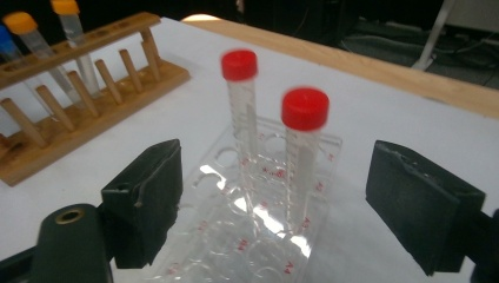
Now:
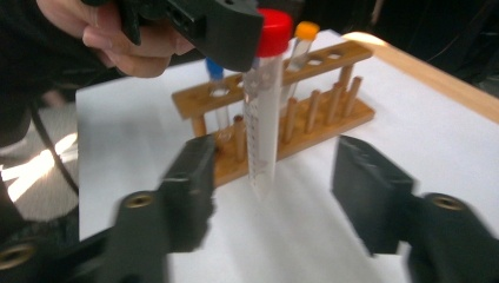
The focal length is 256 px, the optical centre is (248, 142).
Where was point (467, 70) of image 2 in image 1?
[328, 34]
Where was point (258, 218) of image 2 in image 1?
[65, 192]
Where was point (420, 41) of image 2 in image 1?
[283, 18]
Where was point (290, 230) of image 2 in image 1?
[97, 191]
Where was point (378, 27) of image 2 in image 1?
[247, 14]
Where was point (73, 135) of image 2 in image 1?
out of view
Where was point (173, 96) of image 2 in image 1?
out of view
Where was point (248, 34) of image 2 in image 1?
moved
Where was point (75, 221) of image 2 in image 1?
out of view
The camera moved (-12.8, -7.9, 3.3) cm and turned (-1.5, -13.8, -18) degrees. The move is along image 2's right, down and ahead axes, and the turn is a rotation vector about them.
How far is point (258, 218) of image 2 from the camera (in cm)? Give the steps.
Same point in image 1: (65, 192)
Lens distortion: small
Without the rotation = (65, 192) rotated by (1.5, 13.8, 18) degrees = (141, 137)
Parallax in x = 141 - 258 = -117 px
Pixels from centre = 141 - 248 = -107 px
Depth = (focal length × move right - pixels from centre × move ahead) / parallax = (256 × (-12.8) - (-107) × 3.3) / (-117) = (-3276.8 - (-353.1)) / (-117) = -2923.7 / (-117) = 25.0 cm
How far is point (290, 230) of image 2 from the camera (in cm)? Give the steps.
Same point in image 1: (97, 191)
Lens distortion: small
Without the rotation = (97, 191) rotated by (1.5, 13.8, 18) degrees = (165, 145)
Parallax in x = 165 - 290 = -125 px
Pixels from centre = 165 - 248 = -83 px
Depth = (focal length × move right - pixels from centre × move ahead) / parallax = (256 × (-12.8) - (-83) × 3.3) / (-125) = (-3276.8 - (-273.9)) / (-125) = -3002.9 / (-125) = 24.0 cm
